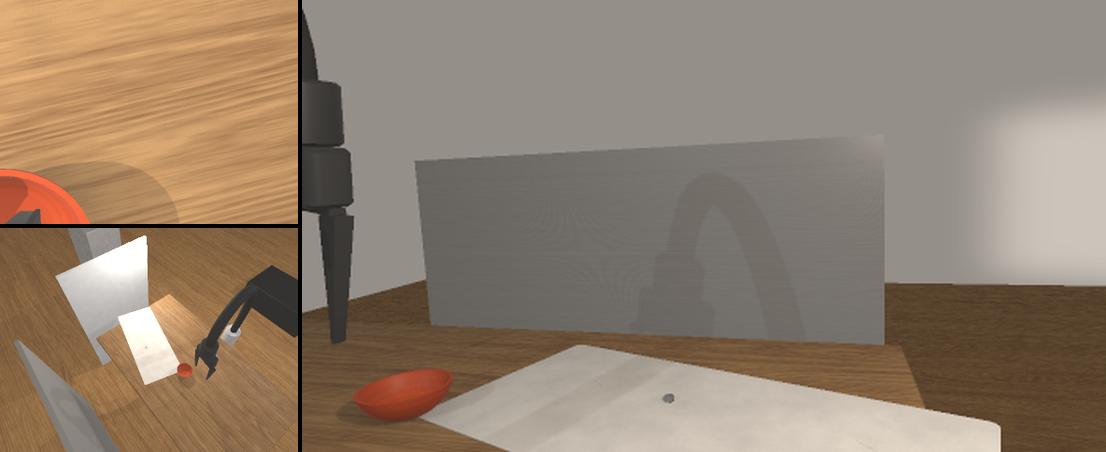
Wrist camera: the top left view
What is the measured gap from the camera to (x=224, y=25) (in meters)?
0.19

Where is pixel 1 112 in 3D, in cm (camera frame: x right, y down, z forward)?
(-7.5, 0.0, 17.8)

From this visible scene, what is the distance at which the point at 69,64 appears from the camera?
0.18 meters

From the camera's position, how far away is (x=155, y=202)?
0.666 feet

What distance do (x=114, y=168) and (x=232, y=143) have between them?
69 millimetres

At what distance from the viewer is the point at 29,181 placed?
0.17 metres

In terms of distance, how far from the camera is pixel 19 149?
0.18 m

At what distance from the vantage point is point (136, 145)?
19.5 centimetres

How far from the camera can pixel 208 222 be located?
0.694ft

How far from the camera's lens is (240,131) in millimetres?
205

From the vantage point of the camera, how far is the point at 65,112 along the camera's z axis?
18.5cm

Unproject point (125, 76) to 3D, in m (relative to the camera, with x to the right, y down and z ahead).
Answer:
(-0.012, -0.019, 0.187)

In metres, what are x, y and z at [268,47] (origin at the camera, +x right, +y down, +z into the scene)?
(0.065, -0.035, 0.200)
